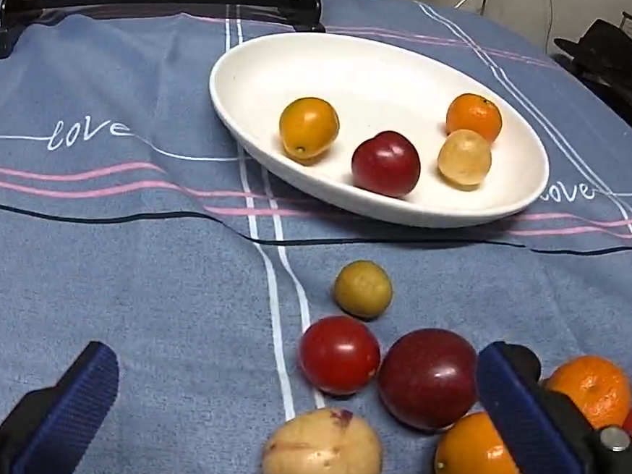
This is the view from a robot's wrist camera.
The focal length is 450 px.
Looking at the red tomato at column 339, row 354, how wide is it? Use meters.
I'd put it at 0.032 m.
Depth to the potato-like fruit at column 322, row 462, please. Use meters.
That's 0.126 m.
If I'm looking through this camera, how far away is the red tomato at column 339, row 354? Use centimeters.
It's roughly 16.4 cm from the lens.
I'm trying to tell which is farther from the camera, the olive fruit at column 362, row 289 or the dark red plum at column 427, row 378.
The olive fruit, by depth.
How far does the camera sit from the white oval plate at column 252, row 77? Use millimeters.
Depth: 336 mm.
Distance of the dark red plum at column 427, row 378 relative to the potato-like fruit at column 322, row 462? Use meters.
Looks like 0.051 m.
